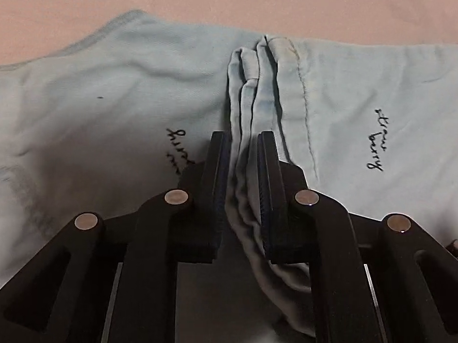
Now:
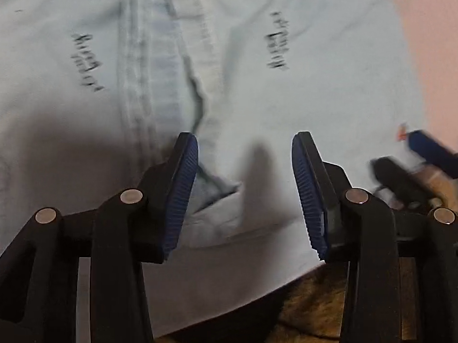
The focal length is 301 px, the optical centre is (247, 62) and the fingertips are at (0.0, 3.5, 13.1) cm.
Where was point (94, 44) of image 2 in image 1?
[188, 140]
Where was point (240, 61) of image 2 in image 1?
[342, 167]
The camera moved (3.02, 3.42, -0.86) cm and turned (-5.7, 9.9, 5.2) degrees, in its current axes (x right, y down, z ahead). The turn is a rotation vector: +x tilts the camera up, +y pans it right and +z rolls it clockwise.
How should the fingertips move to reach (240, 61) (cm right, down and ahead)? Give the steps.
Match in image 1: (342, 167)
Lens distortion: too large to triangulate
Depth by eye ≈ 16.2 cm
Right of the camera = (x - centre x) × depth / focal length = (240 - 247) × 16.2 / 301 = -0.4 cm
Down from the camera = (y - centre y) × depth / focal length = (61 - 62) × 16.2 / 301 = -0.1 cm
From the fingertips = (right, down, depth) - fingertips = (-0.4, -0.1, 16.2) - (0.0, 3.5, 13.1) = (-0.4, -3.6, 3.1) cm
Between the fingers? no
